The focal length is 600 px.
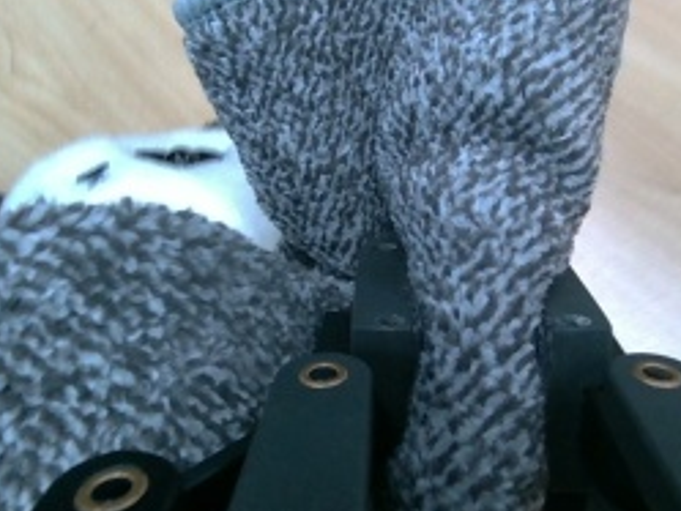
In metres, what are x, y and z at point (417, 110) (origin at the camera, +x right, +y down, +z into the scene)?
(0.012, -0.022, 0.089)

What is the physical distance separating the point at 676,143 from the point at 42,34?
1.129 ft

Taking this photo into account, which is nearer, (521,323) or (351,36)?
(521,323)

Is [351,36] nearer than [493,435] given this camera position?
No

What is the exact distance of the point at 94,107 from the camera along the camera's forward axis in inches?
12.85

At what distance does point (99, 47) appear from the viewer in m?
0.34

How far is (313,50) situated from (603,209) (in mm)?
161

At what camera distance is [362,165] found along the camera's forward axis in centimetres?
11.4

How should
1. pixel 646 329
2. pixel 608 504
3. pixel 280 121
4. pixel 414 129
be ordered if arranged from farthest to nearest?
pixel 646 329
pixel 280 121
pixel 414 129
pixel 608 504

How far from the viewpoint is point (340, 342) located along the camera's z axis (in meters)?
0.09

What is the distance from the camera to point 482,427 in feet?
0.24

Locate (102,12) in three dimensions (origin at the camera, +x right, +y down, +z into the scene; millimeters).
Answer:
(-133, -138, 350)

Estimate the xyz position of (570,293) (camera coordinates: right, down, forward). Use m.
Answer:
(0.032, 0.005, 0.080)

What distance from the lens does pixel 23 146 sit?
33.3cm

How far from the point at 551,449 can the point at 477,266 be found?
26 millimetres

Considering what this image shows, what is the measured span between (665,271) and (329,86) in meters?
0.16

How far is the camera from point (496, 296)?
0.08 meters

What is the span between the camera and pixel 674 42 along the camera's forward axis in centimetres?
23.6

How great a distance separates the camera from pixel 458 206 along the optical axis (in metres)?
0.08

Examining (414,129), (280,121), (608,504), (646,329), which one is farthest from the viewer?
(646,329)

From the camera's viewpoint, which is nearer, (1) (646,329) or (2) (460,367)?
(2) (460,367)

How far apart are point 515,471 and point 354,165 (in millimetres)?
64
